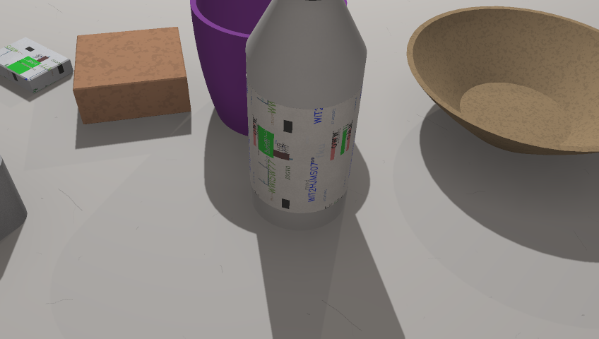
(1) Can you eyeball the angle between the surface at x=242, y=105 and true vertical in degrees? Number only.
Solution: 9
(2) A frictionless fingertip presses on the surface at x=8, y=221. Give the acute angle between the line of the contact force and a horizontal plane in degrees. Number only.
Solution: 0
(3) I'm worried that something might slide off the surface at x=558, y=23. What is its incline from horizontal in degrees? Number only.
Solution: 51
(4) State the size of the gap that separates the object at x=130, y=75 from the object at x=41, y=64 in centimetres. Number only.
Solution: 0.9
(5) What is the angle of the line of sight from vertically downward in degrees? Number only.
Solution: 46
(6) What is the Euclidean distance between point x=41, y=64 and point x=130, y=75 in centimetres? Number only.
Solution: 8.5
